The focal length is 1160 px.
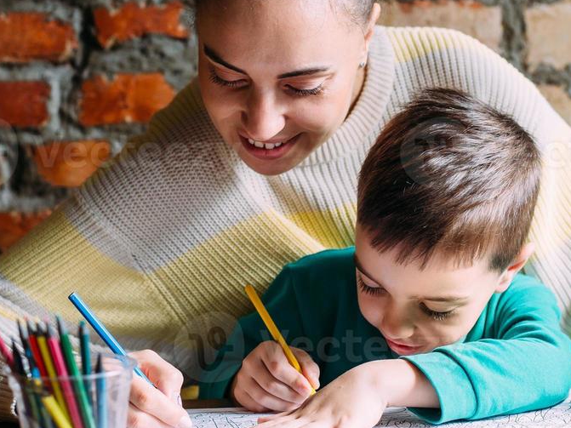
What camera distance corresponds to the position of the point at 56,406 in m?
0.78

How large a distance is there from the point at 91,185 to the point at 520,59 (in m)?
0.70

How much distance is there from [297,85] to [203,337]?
355 millimetres

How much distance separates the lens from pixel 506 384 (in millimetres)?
998

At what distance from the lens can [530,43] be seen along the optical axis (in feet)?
5.56

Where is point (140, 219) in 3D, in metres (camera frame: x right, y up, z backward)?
(-0.17, -0.01, -1.35)

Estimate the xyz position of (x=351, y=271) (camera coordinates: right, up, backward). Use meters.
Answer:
(0.07, -0.06, -1.24)

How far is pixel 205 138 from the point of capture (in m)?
1.36

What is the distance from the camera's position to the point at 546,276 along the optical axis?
1.33 meters

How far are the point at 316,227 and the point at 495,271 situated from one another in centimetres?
32

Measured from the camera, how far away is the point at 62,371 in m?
0.80

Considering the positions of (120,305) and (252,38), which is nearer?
(252,38)

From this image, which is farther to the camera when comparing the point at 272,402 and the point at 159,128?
the point at 159,128

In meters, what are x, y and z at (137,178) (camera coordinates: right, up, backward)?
(-0.17, 0.04, -1.36)

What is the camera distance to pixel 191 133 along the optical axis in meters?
1.37

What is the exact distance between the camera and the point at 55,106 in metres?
1.72

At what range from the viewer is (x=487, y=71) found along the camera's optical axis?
1.40m

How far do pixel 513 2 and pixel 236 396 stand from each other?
86 cm

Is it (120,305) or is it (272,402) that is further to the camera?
(120,305)

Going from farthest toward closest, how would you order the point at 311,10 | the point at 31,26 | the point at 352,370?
1. the point at 31,26
2. the point at 311,10
3. the point at 352,370

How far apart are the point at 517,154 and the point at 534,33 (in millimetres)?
606

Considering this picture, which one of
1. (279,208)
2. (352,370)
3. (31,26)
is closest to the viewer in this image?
(352,370)

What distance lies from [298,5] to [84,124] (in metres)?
0.65
